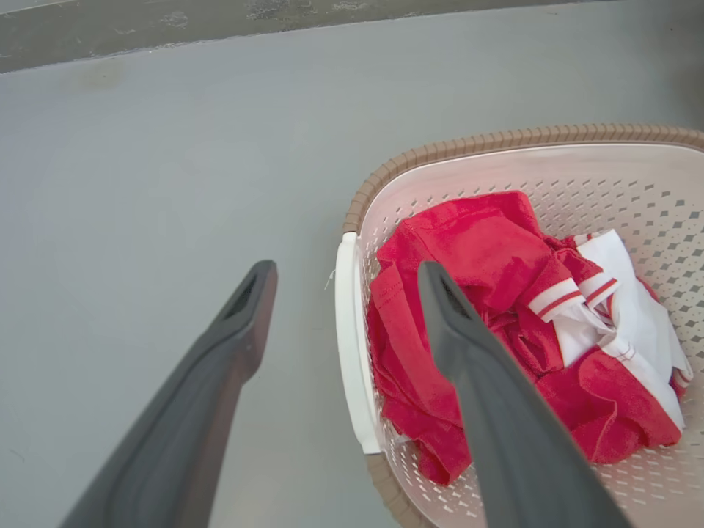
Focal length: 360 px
Input: Which one is closer up, the handle seen at (347, 336) or the spot at pixel (576, 210)?
Output: the handle seen at (347, 336)
Input: Of the spot at pixel (631, 341) and the spot at pixel (440, 497), which has the smaller depth?
Output: the spot at pixel (440, 497)
Input: How far does the spot at pixel (318, 330) lie from the point of view of this shot?
Output: 13.1 inches
Input: Distance from camera to the spot at pixel (20, 205) minus distance to the spot at pixel (253, 466): what is it?
Output: 3.0 inches
Input: How much is the distance from the spot at pixel (318, 330) to the handle seen at (347, 336)?
Output: 6.2 inches
Input: What's the distance between the spot at pixel (576, 210) and the spot at pixel (20, 205)?
Output: 22.1 inches
Input: Depth reading at the spot at pixel (361, 265)?
Output: 8.4 inches
